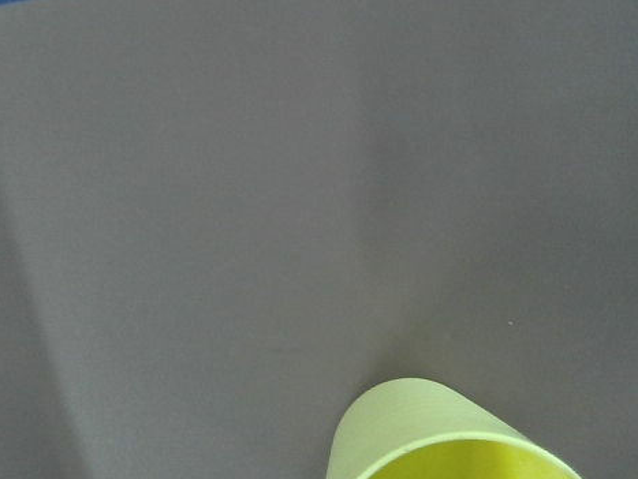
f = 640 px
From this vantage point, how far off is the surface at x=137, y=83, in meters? 0.230 meters.
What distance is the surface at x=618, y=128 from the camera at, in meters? 0.238 meters.
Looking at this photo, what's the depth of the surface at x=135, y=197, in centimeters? 23.3 centimeters.
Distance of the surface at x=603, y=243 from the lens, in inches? 9.5 inches.
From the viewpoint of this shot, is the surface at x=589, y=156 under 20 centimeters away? Nope.
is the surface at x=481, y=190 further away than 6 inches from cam Yep.
